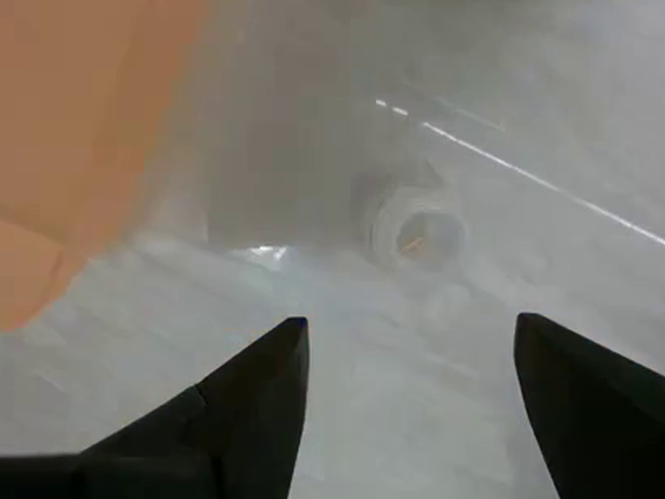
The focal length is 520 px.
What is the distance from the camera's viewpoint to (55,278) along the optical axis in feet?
0.747

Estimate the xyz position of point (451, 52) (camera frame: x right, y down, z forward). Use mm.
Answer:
(47, -78, 206)

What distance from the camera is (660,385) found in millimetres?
70

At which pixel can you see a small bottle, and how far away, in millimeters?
(414, 223), 218 millimeters

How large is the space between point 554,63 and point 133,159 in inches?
6.81

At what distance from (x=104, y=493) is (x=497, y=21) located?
0.212m

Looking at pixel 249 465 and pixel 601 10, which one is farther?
pixel 601 10

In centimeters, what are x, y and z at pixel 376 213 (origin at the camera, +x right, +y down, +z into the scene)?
(1.9, -1.5, 21.7)

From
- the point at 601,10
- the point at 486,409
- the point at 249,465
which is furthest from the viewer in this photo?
the point at 486,409

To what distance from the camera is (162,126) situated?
21.5 centimetres

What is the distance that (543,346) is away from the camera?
0.089m

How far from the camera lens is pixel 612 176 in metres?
0.211

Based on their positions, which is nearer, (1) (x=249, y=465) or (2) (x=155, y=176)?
(1) (x=249, y=465)

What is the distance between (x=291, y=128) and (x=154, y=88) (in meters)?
0.055

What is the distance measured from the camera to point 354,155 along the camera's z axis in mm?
214

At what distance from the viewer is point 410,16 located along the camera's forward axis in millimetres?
204

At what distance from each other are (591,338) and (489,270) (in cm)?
5.6

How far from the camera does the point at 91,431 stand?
9.42 inches
